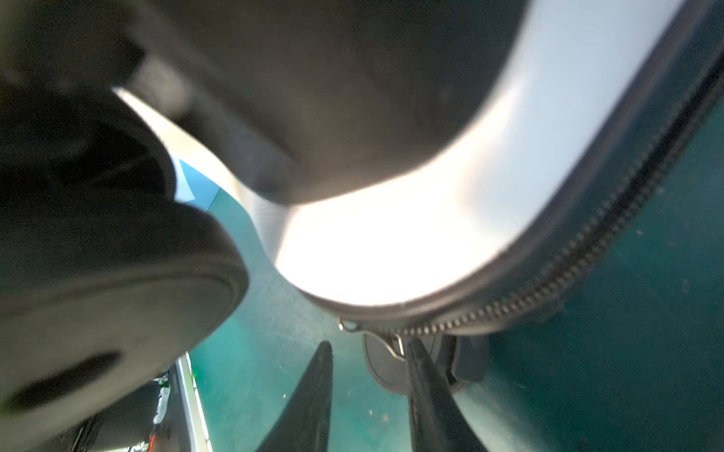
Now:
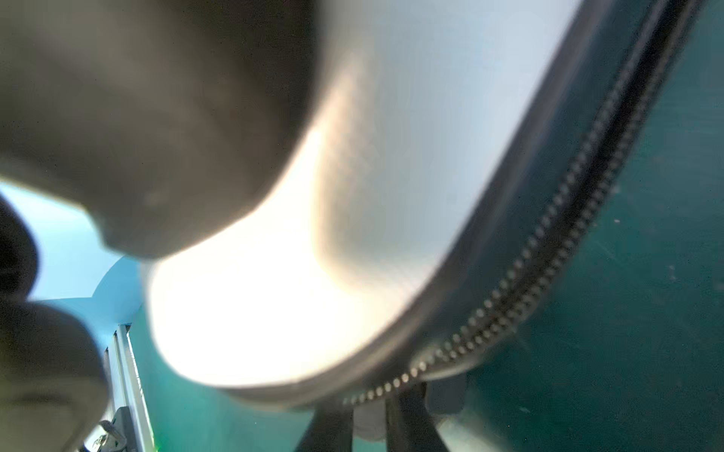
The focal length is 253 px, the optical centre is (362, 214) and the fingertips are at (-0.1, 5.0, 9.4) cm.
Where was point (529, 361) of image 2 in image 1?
[533, 346]
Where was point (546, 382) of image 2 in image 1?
[546, 366]
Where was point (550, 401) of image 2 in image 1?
[546, 382]
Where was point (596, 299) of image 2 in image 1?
[606, 301]
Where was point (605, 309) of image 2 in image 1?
[613, 311]
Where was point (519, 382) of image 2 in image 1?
[522, 363]
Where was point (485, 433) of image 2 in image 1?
[485, 402]
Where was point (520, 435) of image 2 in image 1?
[515, 408]
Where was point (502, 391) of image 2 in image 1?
[507, 367]
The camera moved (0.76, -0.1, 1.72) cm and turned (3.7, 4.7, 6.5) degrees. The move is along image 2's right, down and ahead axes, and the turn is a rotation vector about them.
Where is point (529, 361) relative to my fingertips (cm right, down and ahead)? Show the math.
Match in image 1: (533, 346)
Lens distortion: small
With the camera's turn undone = (533, 346) rotated by (-3.7, -4.7, -6.5) degrees = (523, 341)
Shift in y = 341 - 361 = -20 px
Pixels from centre = 341 - 214 = 127 px
Depth = (focal length · move down - pixels from centre · move ahead) / shift = (253 · (-0.1) - 127 · 1.72) / (-20) = (-25.3 - 218.44) / (-20) = -243.74 / (-20) = 12.2 cm
Right of the camera ≈ 8.1 cm
Down from the camera ≈ 6.6 cm
From the fingertips = (right, down, depth) - fingertips = (8.1, 6.6, 12.2) - (-0.1, 5.0, 9.4) = (8.2, 1.6, 2.8) cm
Would closing now pinch that exact spot? no
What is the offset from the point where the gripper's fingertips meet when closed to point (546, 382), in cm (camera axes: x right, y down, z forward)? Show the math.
Match in image 1: (546, 366)
Lens distortion: small
With the camera's turn undone = (546, 366) rotated by (-3.7, -4.7, -6.5) degrees = (538, 359)
Shift in y = 359 - 382 = -23 px
Pixels from centre = 359 - 214 = 145 px
Depth = (focal length · move down - pixels from centre · move ahead) / shift = (253 · (-0.1) - 145 · 1.72) / (-23) = (-25.3 - 249.4) / (-23) = -274.7 / (-23) = 11.9 cm
Right of the camera ≈ 8.7 cm
Down from the camera ≈ 7.4 cm
From the fingertips = (right, down, depth) - fingertips = (8.7, 7.4, 11.9) - (-0.1, 5.0, 9.4) = (8.8, 2.4, 2.5) cm
Would closing now pinch that exact spot? no
